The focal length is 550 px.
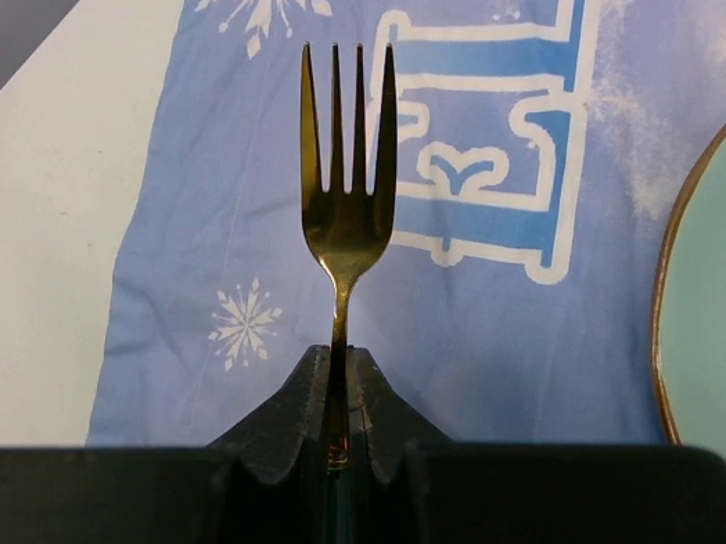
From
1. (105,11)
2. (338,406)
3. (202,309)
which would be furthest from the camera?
(105,11)

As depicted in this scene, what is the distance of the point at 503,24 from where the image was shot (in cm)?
19.6

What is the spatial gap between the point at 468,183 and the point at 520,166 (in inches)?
0.69

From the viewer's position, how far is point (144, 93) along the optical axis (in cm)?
24.6

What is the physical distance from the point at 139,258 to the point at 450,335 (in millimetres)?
134

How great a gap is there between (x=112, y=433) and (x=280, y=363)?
0.08 metres

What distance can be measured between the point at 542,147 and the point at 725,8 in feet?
0.22

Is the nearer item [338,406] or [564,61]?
[338,406]

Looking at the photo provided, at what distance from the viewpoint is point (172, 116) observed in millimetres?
235

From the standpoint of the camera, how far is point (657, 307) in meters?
0.15

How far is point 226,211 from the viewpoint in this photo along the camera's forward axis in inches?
8.59

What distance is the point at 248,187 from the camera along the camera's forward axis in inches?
8.54

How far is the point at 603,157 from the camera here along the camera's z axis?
0.18 meters

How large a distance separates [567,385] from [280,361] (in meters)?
0.10

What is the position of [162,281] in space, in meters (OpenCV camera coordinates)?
(-0.083, 0.004, 0.221)

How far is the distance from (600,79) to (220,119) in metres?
0.14

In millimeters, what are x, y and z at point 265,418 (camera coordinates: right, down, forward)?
(-17, 25, 92)

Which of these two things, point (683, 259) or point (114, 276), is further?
point (114, 276)

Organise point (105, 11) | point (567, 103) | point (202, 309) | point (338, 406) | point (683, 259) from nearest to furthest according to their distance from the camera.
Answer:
1. point (338, 406)
2. point (683, 259)
3. point (567, 103)
4. point (202, 309)
5. point (105, 11)

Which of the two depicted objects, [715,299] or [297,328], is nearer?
[715,299]

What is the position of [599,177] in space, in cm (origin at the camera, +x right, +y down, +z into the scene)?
(7.5, -3.0, 17.7)

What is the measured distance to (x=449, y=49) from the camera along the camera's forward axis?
200 millimetres

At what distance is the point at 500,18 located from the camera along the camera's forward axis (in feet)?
0.64
